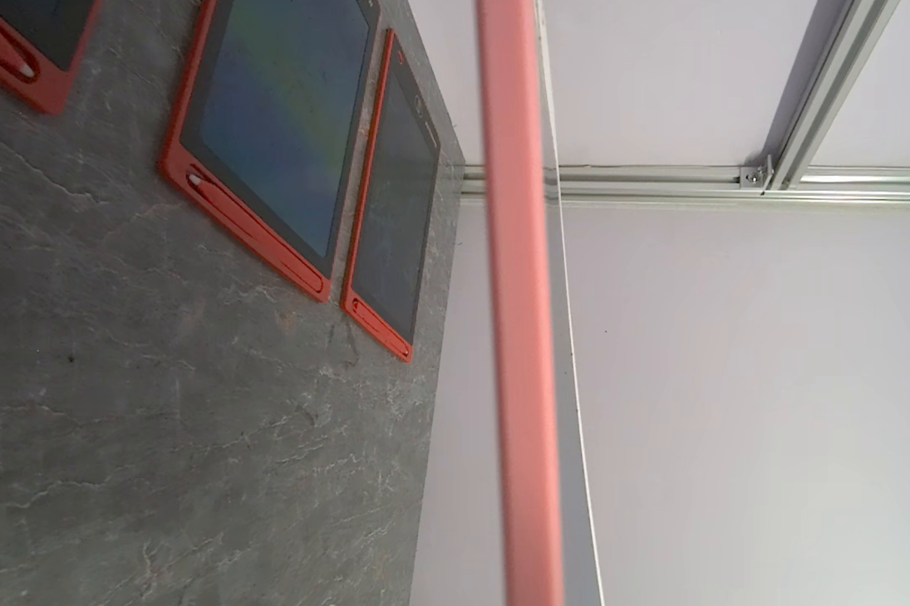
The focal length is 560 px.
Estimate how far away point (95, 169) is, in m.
0.201
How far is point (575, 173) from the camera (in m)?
0.729
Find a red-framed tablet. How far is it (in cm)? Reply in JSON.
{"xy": [258, 153], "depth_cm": 28.8}
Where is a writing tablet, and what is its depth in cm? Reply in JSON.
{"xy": [401, 149], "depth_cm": 48.0}
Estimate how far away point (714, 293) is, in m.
0.698
